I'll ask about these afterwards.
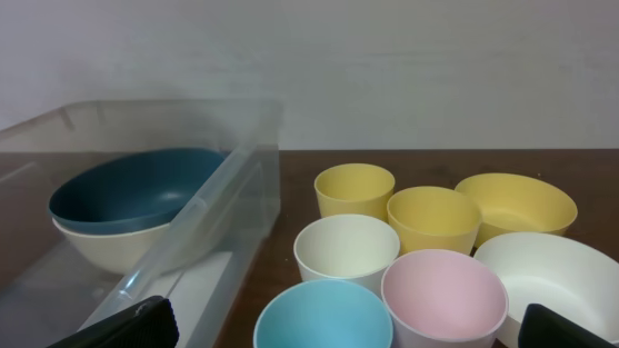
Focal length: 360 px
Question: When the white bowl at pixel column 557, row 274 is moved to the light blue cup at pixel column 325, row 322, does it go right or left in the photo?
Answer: Left

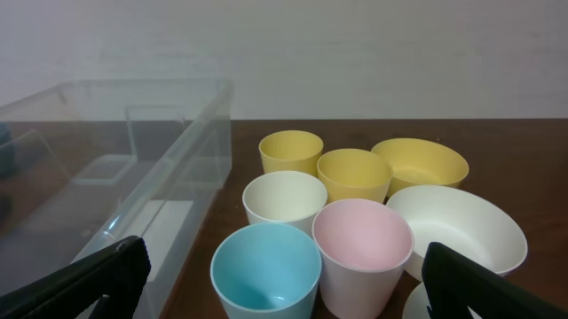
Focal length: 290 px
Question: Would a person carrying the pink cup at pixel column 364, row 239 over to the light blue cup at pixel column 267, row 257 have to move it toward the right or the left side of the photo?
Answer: Left

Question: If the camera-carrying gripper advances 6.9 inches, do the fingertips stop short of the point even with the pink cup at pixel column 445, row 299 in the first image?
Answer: No

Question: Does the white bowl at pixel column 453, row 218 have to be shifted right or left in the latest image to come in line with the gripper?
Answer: Left

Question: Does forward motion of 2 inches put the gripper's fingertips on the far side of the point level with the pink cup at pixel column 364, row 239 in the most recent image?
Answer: No

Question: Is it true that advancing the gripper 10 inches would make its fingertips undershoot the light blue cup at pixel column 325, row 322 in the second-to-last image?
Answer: No

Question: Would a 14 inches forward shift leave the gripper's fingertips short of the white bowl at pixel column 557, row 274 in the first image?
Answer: No

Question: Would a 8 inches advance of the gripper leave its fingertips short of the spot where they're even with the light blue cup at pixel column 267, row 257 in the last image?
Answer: No

